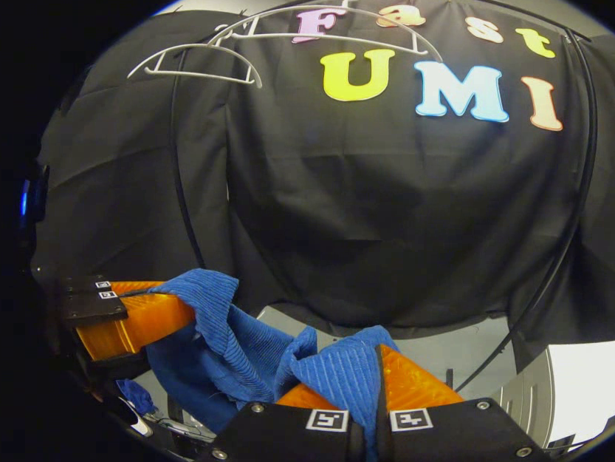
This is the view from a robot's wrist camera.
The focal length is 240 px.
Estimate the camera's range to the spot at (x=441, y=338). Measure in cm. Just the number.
91.0
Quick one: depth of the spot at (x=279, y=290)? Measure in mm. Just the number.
1163
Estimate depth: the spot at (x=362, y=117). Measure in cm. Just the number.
75.3
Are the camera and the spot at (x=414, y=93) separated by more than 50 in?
No
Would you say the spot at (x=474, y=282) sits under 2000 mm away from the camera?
Yes
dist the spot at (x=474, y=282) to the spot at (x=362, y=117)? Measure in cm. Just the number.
92.2
